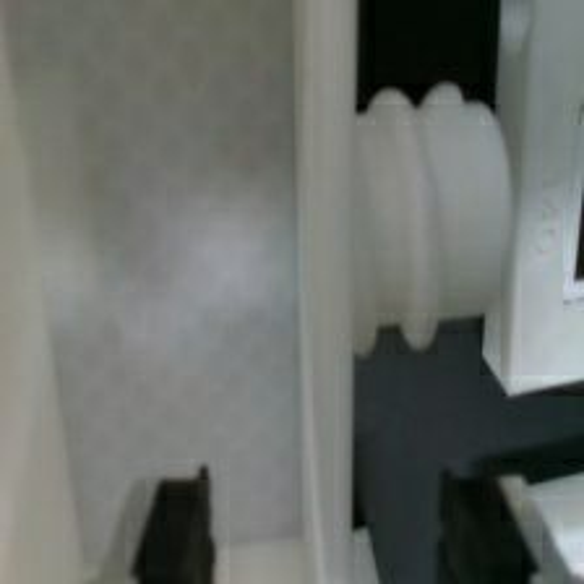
Please report the distance between the lens and the spot at pixel [491, 202]. Answer in inches.
It's roughly 2.4 inches from the lens.
In terms of distance from the camera, by what margin does the spot at pixel [9, 149] exceed the spot at pixel [410, 275]? Answer in inches.
It's 1.1 inches farther away.
Tell me the distance from the viewpoint to the spot at pixel [16, 204]. Answer in inches.
I'd estimate 3.5 inches.
